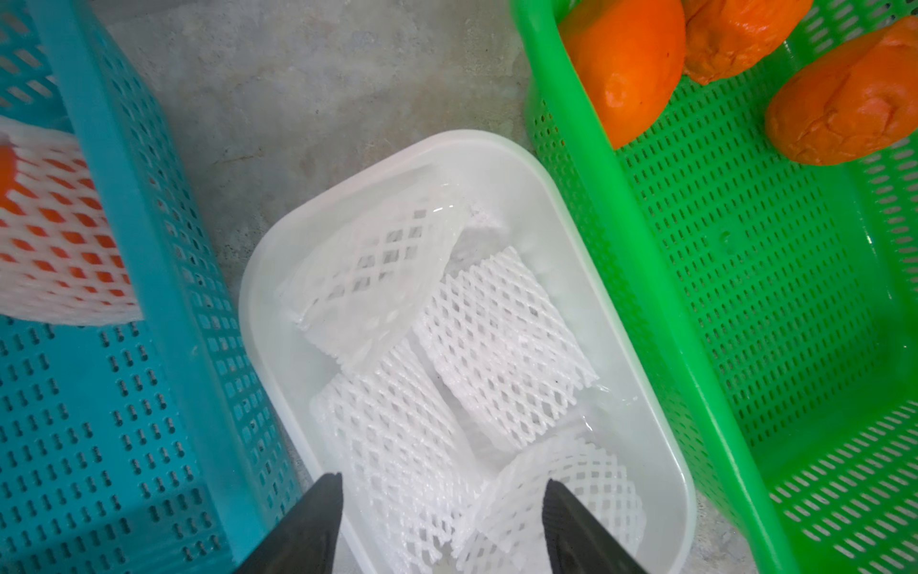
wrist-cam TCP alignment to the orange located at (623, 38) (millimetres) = right by 83, then up by 123
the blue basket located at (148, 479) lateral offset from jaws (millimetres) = left by 179
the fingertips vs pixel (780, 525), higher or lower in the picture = higher
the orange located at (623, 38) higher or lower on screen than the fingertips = higher
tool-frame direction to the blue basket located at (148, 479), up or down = down
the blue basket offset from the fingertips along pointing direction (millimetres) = 64
